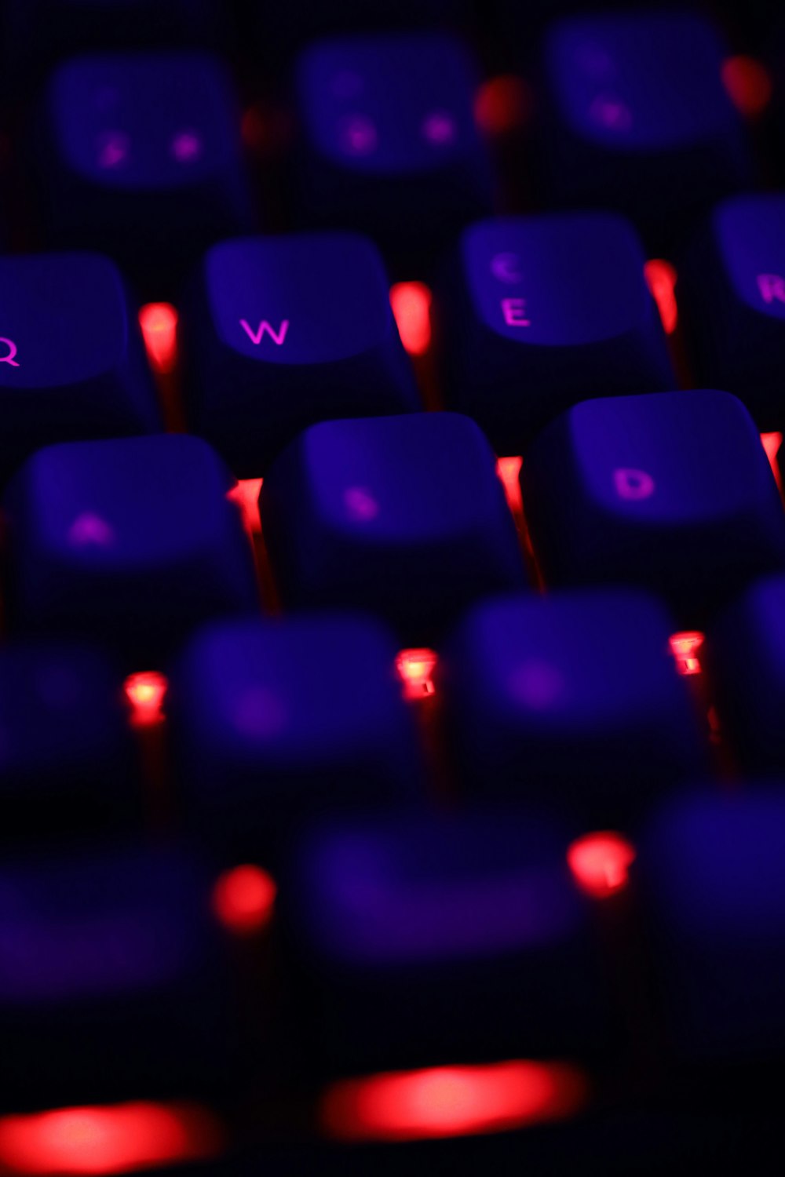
> I need the width of the blurred keycap at (445, 941). [millimeters] Roughly is fine.
22 millimeters
> What distance is the blurred keycap at (445, 941) from the camera at, in millimeters? Roughly is fine.
142 millimeters
